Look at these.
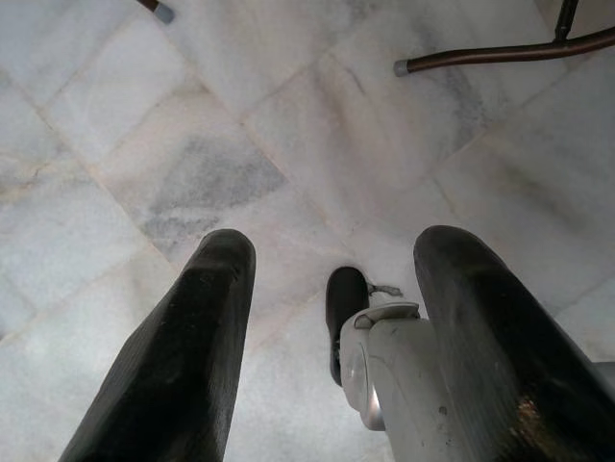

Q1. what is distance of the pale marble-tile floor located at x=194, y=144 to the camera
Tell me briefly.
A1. Maybe 67.9cm.

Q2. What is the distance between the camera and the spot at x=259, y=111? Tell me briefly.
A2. The depth is 67.9cm.

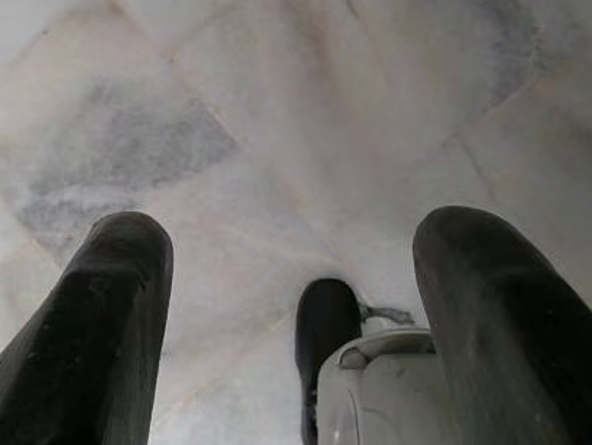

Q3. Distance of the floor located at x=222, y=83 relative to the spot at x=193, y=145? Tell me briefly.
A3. I'd say 7.6cm.

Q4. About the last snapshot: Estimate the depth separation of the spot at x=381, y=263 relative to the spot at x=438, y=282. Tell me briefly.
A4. Estimated 57.2cm.

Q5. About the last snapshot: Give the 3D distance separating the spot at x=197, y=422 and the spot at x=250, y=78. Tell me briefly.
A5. 38.4cm or so.

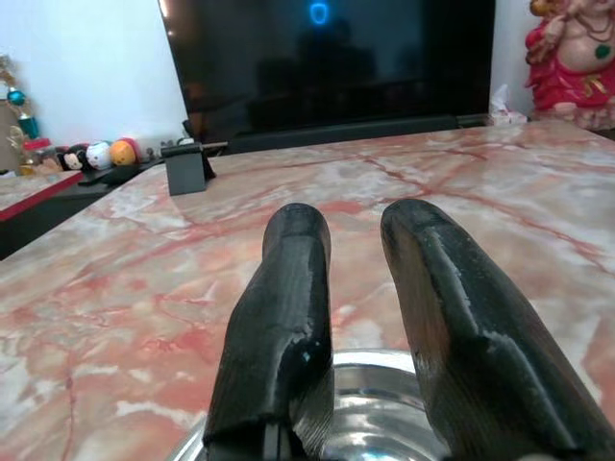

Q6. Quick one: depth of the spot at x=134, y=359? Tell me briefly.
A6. It's 30.4cm away.

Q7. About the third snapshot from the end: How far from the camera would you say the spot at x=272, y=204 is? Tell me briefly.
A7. Somewhere near 67.1cm.

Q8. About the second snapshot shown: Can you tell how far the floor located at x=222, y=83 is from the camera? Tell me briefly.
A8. Its depth is about 67.1cm.

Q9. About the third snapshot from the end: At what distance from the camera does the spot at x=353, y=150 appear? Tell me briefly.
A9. It's roughly 67.1cm from the lens.

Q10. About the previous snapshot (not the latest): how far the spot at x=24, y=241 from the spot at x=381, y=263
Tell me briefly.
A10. My estimate is 40.0cm.

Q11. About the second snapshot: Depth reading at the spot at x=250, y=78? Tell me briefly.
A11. That's 67.2cm.

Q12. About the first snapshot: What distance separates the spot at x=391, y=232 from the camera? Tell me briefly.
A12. Maybe 66.3cm.

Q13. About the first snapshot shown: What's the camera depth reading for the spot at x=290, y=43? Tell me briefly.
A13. The camera is 68.4cm from the spot at x=290, y=43.

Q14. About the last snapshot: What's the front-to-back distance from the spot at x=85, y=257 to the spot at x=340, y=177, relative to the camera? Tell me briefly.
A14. Close to 13.4cm.

